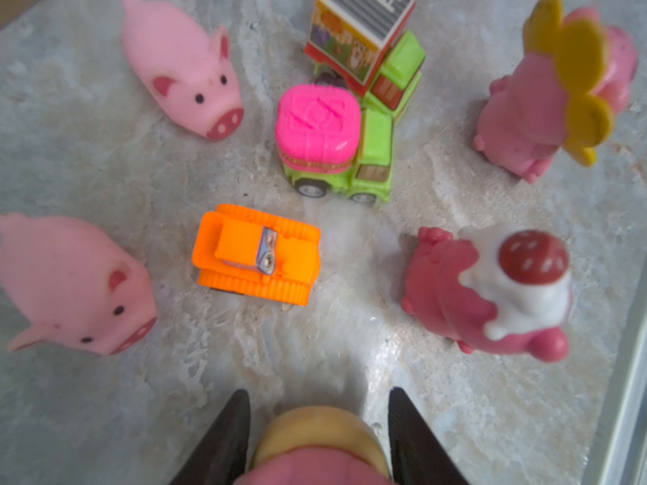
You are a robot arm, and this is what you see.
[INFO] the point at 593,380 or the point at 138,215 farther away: point at 593,380
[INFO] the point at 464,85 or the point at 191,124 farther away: point at 464,85
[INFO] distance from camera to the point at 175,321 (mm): 103
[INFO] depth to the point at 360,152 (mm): 97
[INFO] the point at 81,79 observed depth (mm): 111
